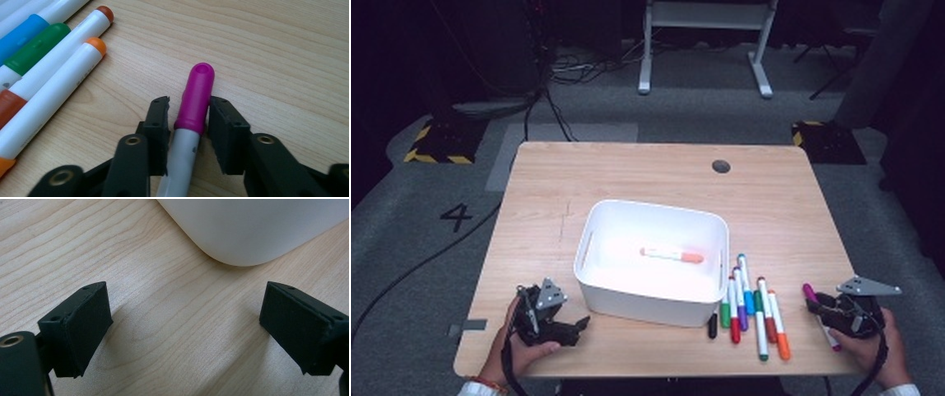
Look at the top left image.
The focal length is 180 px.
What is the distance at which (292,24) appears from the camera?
0.15 meters

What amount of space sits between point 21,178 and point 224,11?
0.615ft

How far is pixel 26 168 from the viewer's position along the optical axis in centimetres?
10.2

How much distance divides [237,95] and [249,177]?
0.07m

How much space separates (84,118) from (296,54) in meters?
0.16

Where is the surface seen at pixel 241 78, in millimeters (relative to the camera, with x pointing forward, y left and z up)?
(128, -49, 14)

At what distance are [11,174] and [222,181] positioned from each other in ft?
0.39

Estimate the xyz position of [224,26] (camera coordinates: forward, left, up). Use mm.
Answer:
(149, -43, 61)

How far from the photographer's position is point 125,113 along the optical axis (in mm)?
116

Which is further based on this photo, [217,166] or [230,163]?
[217,166]

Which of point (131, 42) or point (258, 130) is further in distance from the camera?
point (131, 42)

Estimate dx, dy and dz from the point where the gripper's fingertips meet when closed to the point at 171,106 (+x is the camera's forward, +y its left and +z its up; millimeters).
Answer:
(7, 10, 3)

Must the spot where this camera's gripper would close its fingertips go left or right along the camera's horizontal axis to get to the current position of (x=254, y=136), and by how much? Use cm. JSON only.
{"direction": "right", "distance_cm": 2.2}

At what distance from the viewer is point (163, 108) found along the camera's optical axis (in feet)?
0.27

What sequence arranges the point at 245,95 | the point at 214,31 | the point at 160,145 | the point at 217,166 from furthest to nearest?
the point at 214,31
the point at 245,95
the point at 217,166
the point at 160,145

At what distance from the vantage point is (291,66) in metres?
0.13

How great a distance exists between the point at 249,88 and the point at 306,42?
6.8cm

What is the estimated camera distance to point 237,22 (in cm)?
15.1

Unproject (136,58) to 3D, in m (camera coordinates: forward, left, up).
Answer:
(0.135, 0.028, 0.031)

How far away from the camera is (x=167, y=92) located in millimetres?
123

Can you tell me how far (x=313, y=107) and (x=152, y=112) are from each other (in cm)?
11.1

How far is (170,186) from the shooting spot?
0.08m

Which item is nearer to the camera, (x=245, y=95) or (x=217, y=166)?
(x=217, y=166)

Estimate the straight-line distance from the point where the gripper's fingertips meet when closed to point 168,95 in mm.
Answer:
19

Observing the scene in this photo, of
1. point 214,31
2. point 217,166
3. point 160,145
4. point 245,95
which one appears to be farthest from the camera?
point 214,31

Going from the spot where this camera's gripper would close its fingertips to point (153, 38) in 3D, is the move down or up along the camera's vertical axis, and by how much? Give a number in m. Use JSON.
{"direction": "up", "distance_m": 0.056}

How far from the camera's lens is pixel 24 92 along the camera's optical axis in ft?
0.35
